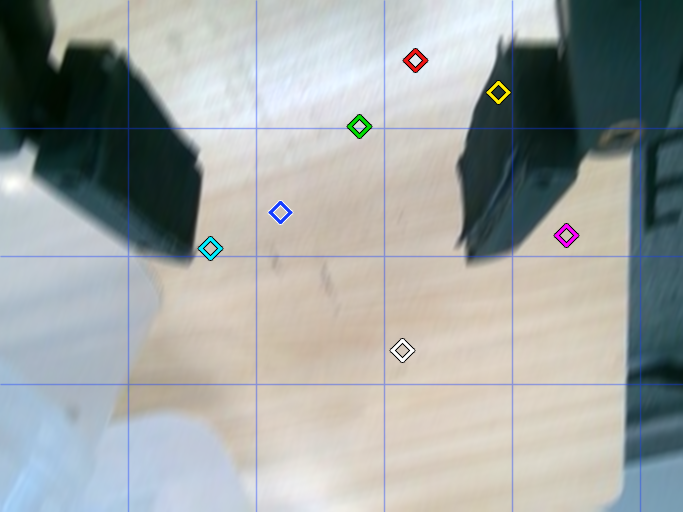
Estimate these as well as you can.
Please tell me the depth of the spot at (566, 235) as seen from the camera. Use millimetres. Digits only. 217
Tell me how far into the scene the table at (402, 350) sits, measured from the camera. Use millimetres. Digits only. 260
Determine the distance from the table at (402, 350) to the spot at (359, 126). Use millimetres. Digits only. 130
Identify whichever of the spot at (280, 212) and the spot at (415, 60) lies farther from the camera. spot at (280, 212)
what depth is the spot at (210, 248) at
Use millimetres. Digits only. 224
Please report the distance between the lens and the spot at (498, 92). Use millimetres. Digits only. 77
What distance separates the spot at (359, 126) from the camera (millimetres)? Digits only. 191
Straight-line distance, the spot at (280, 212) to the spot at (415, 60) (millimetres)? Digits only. 87
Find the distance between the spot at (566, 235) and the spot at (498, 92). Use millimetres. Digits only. 164
